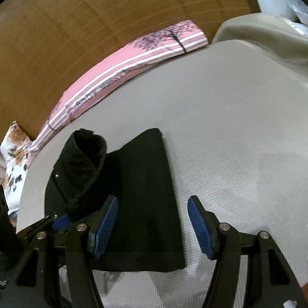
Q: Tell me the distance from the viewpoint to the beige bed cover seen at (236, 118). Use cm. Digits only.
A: 19
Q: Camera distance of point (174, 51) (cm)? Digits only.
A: 35
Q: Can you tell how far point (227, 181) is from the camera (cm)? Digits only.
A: 16
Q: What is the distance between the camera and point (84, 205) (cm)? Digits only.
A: 18
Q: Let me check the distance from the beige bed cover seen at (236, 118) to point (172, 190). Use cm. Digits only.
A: 14
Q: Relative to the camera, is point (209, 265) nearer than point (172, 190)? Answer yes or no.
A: Yes.
